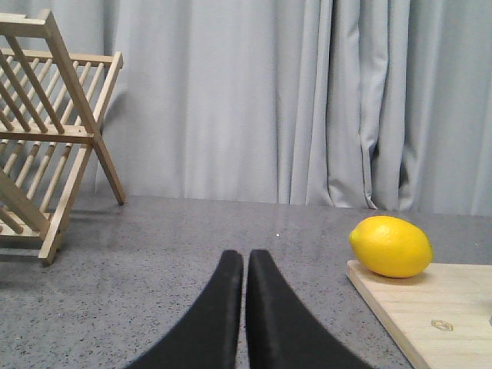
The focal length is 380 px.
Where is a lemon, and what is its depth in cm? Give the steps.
Position in the image: (393, 247)
Endpoints: (377, 273), (404, 220)
Size in the image = √((404 - 377)² + (273 - 220)²) = 59 px
Actual size ≈ 6.3 cm
Depth = focal length · actual size / size in the image = 380 · 6.3 / 59 = 40.6 cm
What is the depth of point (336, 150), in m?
0.779
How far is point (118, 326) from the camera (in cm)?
33.0
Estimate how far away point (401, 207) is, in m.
0.801
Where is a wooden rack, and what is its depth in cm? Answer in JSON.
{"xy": [41, 99], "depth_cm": 46.1}
